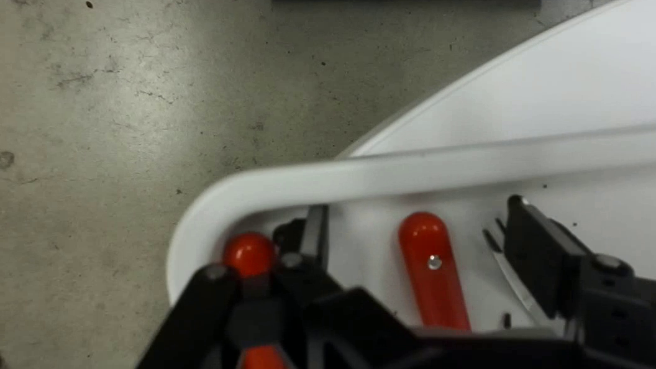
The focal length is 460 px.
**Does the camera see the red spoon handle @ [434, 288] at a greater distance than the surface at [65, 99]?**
No.

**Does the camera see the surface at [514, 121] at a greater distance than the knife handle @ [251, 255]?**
Yes.

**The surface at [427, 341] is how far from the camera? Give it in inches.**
Approximately 3.8 inches.

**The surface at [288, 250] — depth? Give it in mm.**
Approximately 148 millimeters.

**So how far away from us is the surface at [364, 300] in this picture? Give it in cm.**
Approximately 9.8 centimeters.

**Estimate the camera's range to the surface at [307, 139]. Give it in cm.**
Approximately 88.9 centimeters.

